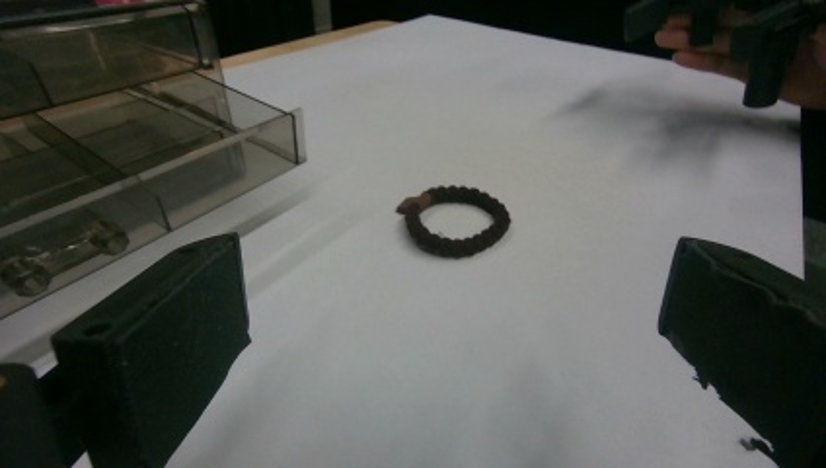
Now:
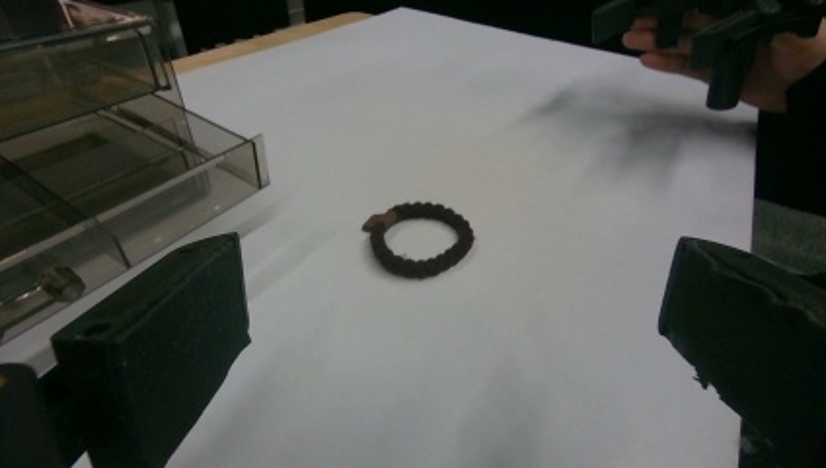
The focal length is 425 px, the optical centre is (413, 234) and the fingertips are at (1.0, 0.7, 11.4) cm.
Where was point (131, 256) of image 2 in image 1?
[172, 220]
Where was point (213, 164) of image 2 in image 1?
[253, 134]
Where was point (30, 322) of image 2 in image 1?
[76, 273]
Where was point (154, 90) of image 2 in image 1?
[196, 68]
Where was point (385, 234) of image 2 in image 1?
[420, 215]
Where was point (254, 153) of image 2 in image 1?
[293, 127]
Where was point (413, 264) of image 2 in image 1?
[450, 243]
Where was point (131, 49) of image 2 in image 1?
[177, 28]
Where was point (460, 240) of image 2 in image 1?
[497, 222]
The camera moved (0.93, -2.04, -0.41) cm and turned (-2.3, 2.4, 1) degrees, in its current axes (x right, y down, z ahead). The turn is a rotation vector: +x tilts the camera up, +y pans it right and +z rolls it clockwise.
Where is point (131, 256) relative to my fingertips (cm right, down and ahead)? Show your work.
Match in image 1: (172, 220)
Lens distortion: small
With the camera's turn undone = (172, 220) rotated by (2.3, -2.4, -1) degrees = (147, 207)
Parallax in y = 207 - 256 = -49 px
Pixels from centre = 207 - 234 = -27 px
Depth = (focal length * move down - pixels from centre * move ahead) / parallax = (425 * (-2.04) - (-27) * (-0.41)) / (-49) = (-867 - 11.07) / (-49) = -878.07 / (-49) = 17.9 cm
Right of the camera = (x - centre x) * depth / focal length = (131 - 413) * 17.9 / 425 = -11.9 cm
Down from the camera = (y - centre y) * depth / focal length = (256 - 234) * 17.9 / 425 = 0.9 cm
From the fingertips = (right, down, depth) - fingertips = (-11.9, 0.9, 17.9) - (1.0, 0.7, 11.4) = (-12.9, 0.2, 6.5) cm
Is that point where the fingertips would close? no
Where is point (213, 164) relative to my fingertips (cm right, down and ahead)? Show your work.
Match in image 1: (253, 134)
Lens distortion: small
With the camera's turn undone = (253, 134) rotated by (2.3, -2.4, -1) degrees = (229, 117)
Parallax in y = 117 - 164 = -47 px
Pixels from centre = 117 - 234 = -117 px
Depth = (focal length * move down - pixels from centre * move ahead) / parallax = (425 * (-2.04) - (-117) * (-0.41)) / (-47) = (-867 - 47.97) / (-47) = -914.97 / (-47) = 19.5 cm
Right of the camera = (x - centre x) * depth / focal length = (213 - 413) * 19.5 / 425 = -9.2 cm
Down from the camera = (y - centre y) * depth / focal length = (164 - 234) * 19.5 / 425 = -3.2 cm
From the fingertips = (right, down, depth) - fingertips = (-9.2, -3.2, 19.5) - (1.0, 0.7, 11.4) = (-10.2, -3.9, 8.1) cm
Is that point where the fingertips would close? no
